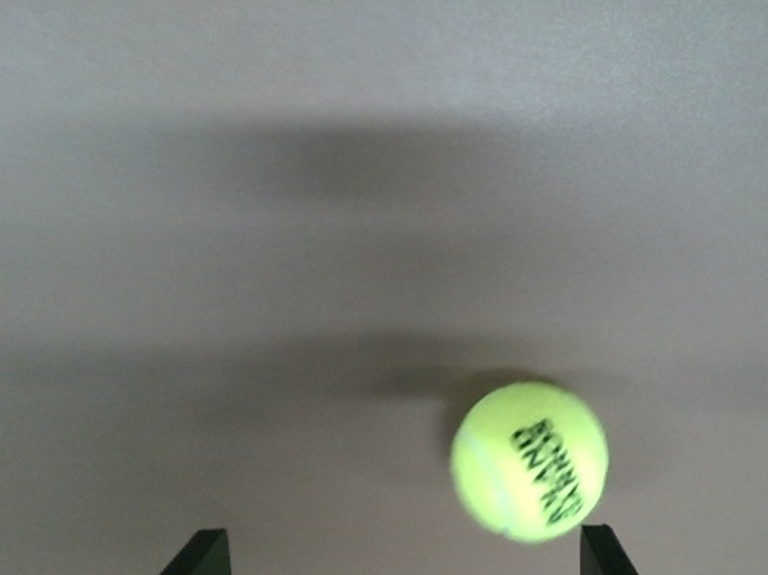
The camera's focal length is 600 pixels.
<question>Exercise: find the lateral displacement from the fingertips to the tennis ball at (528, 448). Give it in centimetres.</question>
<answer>Around 4.5 centimetres right.</answer>
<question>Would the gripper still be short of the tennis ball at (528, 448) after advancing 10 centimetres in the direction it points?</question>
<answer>no</answer>
